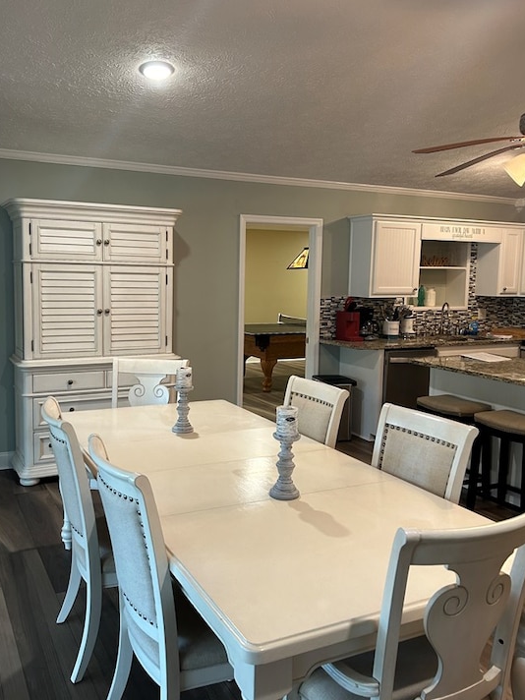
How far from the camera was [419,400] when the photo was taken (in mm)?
4358

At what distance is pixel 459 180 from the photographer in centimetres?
590

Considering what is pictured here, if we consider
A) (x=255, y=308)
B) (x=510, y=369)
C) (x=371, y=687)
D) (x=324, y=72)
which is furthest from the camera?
(x=255, y=308)

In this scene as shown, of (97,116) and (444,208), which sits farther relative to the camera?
(444,208)

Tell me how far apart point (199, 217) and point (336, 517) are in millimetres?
3710

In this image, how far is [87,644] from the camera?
2.23 m

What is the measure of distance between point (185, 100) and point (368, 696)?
131 inches

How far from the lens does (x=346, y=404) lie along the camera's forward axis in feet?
18.2

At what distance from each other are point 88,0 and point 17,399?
2.93m

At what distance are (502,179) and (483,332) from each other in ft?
5.46

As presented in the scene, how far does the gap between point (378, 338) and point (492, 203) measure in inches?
88.7

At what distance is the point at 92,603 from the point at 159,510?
2.13 feet

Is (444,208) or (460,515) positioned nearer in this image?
(460,515)

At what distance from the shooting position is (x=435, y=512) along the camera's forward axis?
189 centimetres

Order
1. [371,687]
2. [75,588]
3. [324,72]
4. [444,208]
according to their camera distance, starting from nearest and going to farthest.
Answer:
[371,687]
[75,588]
[324,72]
[444,208]

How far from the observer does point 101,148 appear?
4.38 metres

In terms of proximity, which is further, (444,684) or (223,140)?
(223,140)

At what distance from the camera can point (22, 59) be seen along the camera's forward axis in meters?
2.94

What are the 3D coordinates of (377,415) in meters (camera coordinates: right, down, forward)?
(1.03, 0.59, 5.38)

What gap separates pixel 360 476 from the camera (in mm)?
2230

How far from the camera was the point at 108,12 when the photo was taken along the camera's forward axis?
252 centimetres

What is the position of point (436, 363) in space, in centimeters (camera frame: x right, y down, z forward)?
(124, 9, 429)

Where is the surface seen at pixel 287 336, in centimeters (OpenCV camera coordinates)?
(32, -18, 766)
